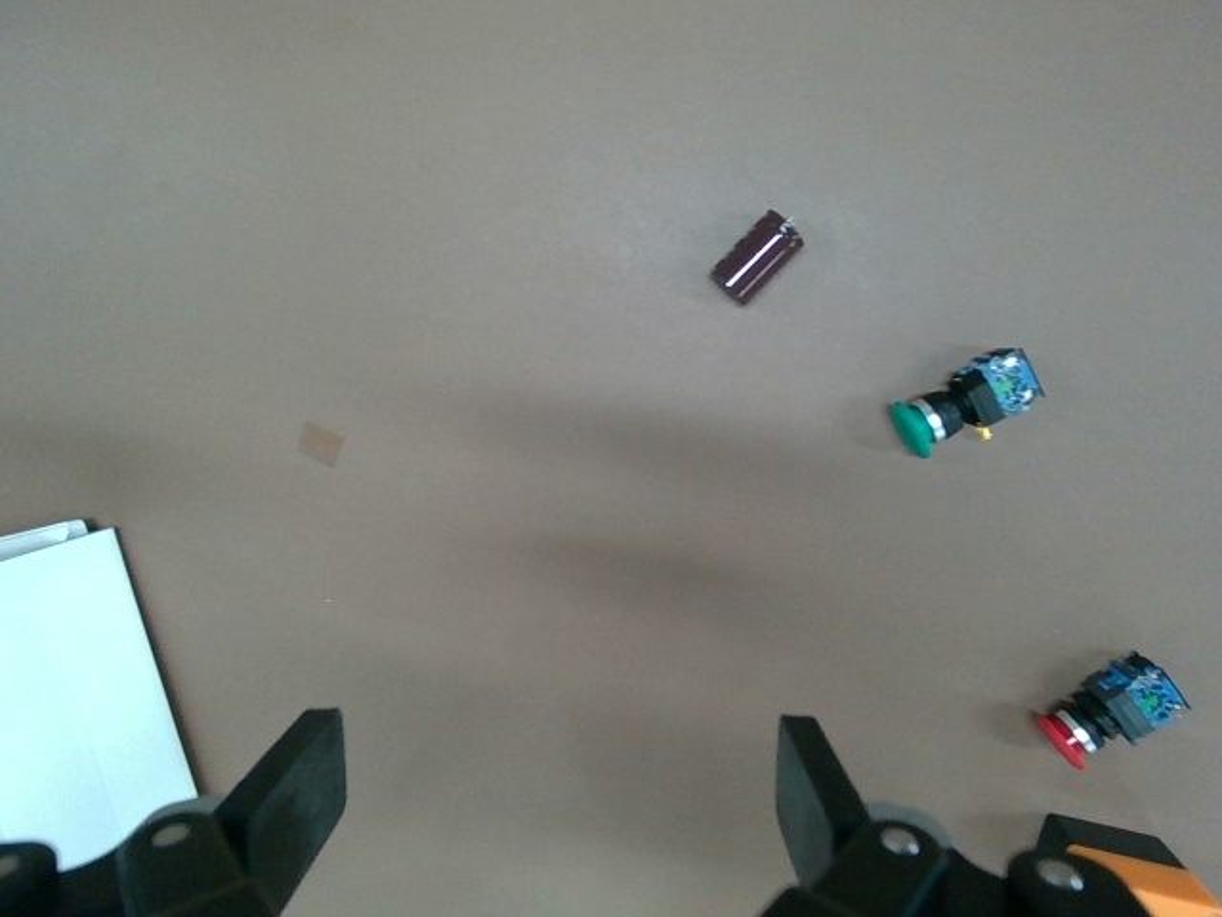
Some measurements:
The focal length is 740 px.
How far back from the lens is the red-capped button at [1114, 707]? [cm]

Close to 45.4cm.

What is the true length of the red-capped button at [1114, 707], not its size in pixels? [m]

Roughly 0.079m at its longest.

